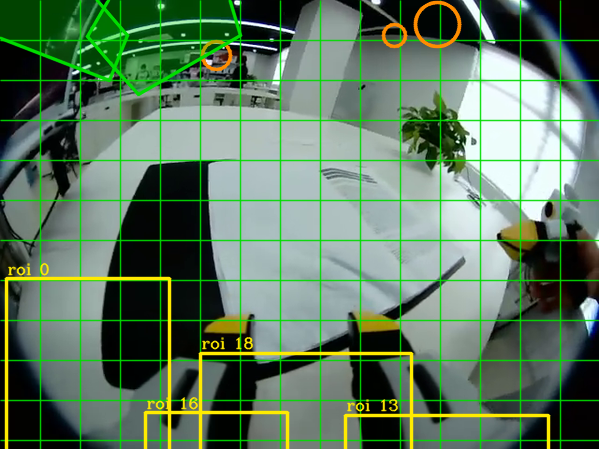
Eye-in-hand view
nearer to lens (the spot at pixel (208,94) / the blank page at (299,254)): the blank page at (299,254)
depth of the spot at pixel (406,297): 16.9 centimetres
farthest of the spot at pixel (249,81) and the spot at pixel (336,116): the spot at pixel (249,81)
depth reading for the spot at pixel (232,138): 41.2 centimetres
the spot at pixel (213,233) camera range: 18.3 centimetres
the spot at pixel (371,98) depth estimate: 259.8 centimetres
